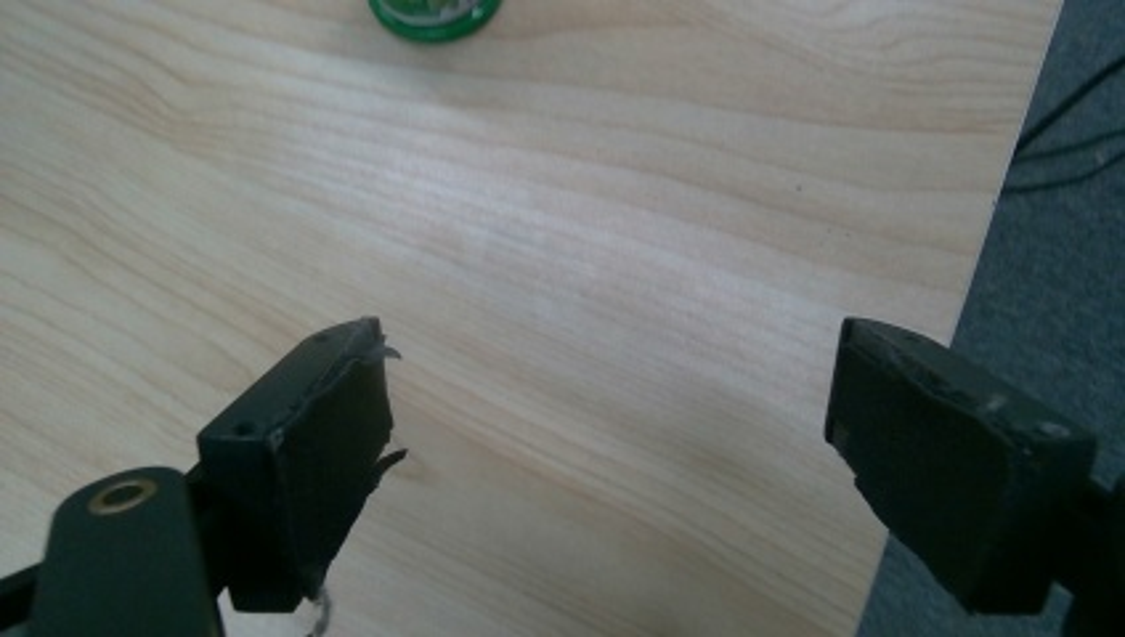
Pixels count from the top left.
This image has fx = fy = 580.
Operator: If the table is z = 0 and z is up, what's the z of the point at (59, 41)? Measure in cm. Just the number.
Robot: 0.0
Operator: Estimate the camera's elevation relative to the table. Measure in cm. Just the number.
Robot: 13.8
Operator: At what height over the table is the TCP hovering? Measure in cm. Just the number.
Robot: 2.6
